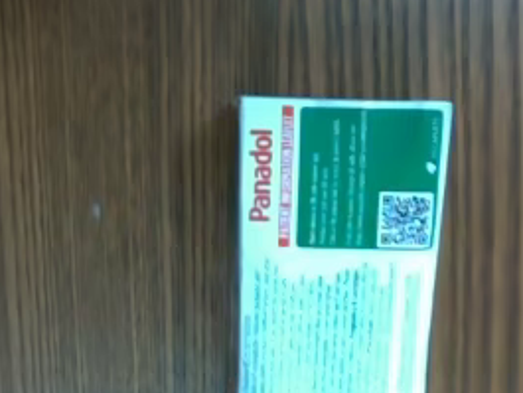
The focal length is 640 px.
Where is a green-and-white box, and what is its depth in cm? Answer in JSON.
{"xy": [344, 157], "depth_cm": 15.2}
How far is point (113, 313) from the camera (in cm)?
18.4
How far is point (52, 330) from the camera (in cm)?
18.4
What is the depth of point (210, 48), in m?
0.172
